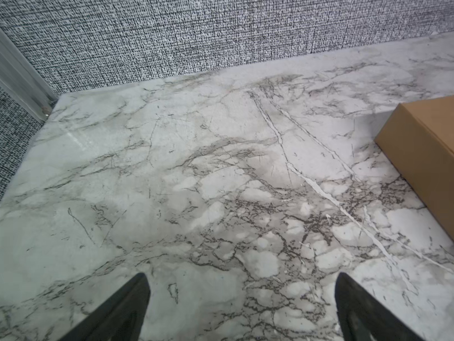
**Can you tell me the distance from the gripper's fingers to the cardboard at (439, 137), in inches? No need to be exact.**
Roughly 9 inches.

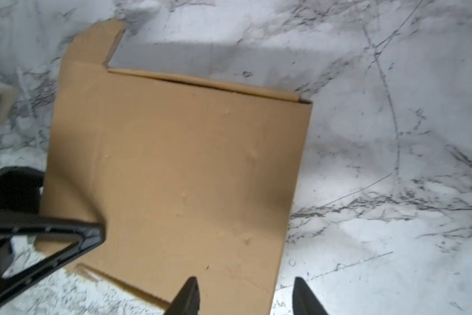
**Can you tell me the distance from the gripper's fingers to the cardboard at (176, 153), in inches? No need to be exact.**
Roughly 4 inches.

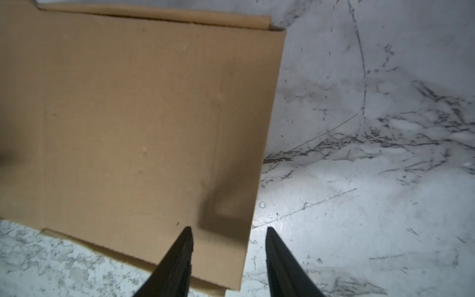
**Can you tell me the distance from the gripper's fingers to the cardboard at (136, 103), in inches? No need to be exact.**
Roughly 4 inches.

